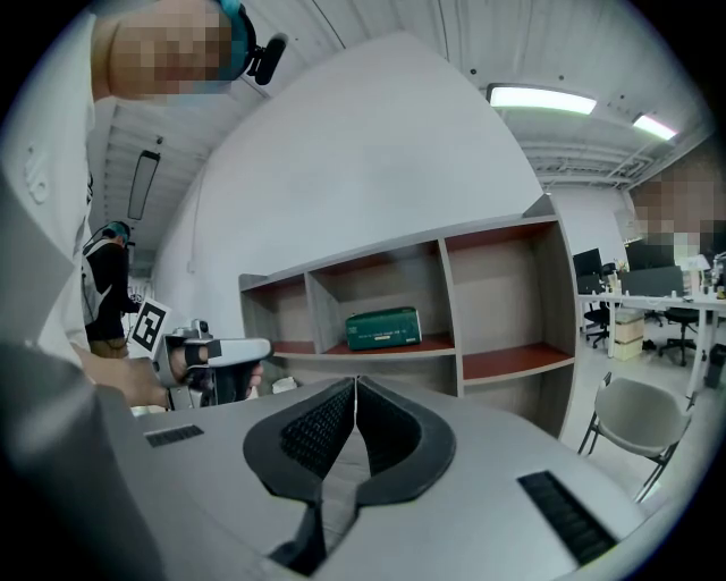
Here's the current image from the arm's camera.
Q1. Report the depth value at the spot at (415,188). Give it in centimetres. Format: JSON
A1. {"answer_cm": 44.3}

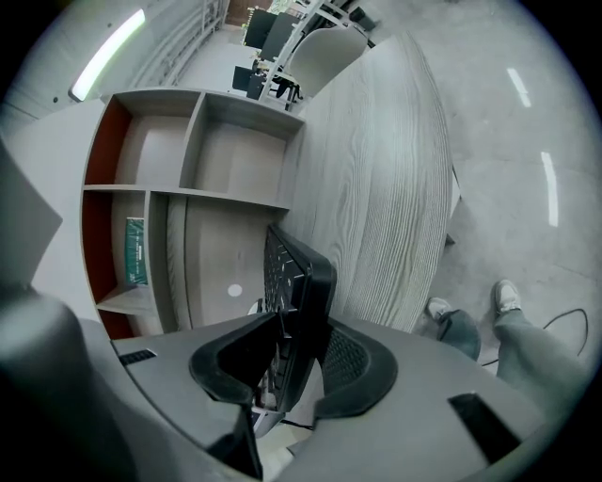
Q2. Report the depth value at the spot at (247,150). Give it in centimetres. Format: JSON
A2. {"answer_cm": 40.1}

